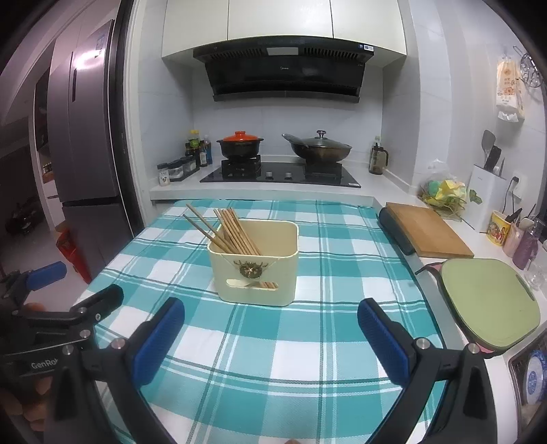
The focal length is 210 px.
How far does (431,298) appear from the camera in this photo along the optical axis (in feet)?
1.11

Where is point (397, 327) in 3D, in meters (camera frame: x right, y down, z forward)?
(0.061, 0.043, 0.080)

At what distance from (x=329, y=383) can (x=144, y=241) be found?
0.65m

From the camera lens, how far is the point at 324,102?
1076 mm

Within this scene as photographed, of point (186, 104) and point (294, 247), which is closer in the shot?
point (294, 247)

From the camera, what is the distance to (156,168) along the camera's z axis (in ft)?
3.01

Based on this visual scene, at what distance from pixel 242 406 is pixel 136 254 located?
51.8 cm

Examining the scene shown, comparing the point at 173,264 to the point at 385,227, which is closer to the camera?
the point at 173,264

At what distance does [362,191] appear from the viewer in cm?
82.1

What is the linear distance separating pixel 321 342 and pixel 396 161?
1043 millimetres

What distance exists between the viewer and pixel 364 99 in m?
1.02

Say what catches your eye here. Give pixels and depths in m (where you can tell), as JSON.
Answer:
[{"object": "wok", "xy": [320, 149], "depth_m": 0.879}, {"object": "green board", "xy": [485, 301]}, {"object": "orange-lidded pot", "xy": [240, 145], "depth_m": 0.972}, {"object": "teal checked tablecloth", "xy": [308, 342], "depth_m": 0.327}, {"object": "wooden cutting board", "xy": [427, 231], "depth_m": 0.487}, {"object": "cream utensil holder", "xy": [255, 261], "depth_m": 0.344}]

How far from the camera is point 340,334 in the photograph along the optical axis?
33.4 cm

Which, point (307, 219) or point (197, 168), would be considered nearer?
point (307, 219)

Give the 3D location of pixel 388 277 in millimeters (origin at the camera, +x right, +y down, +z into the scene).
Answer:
(294, 101, 454)

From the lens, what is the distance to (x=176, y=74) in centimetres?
87.4

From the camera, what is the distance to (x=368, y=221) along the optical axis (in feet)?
2.33

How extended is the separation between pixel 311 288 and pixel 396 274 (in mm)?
232
